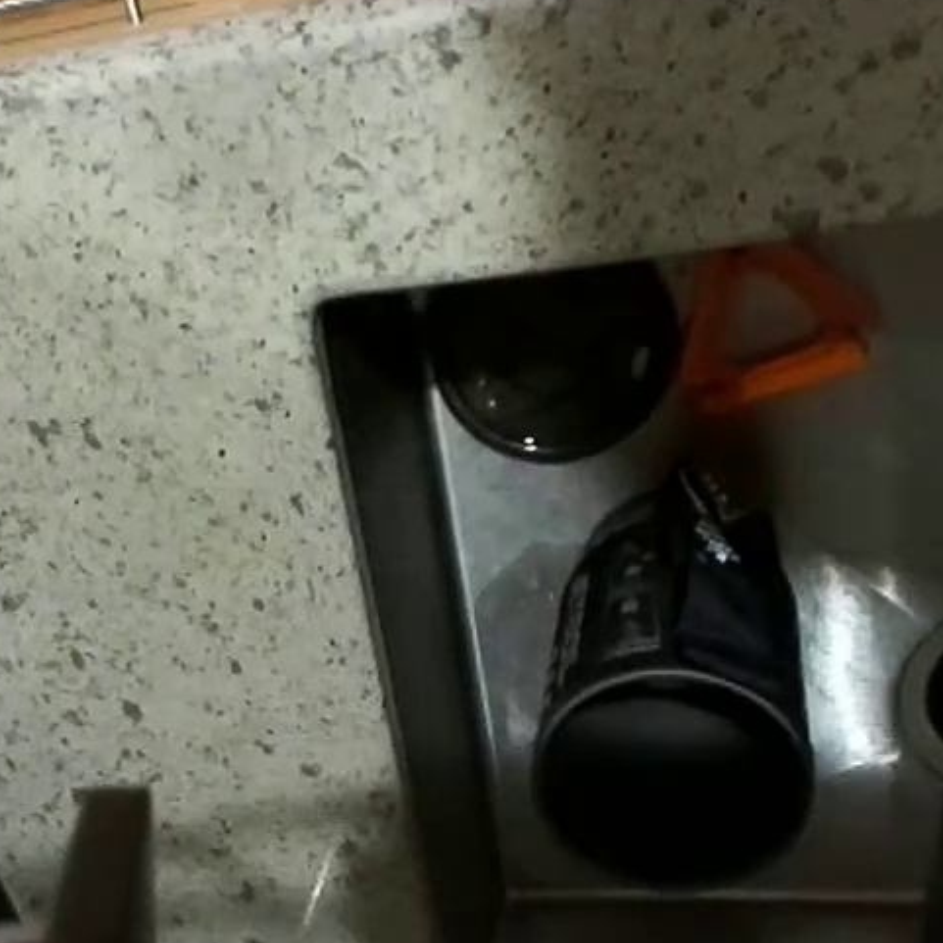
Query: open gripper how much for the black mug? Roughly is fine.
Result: 4 inches
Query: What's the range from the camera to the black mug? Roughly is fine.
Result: 21 inches
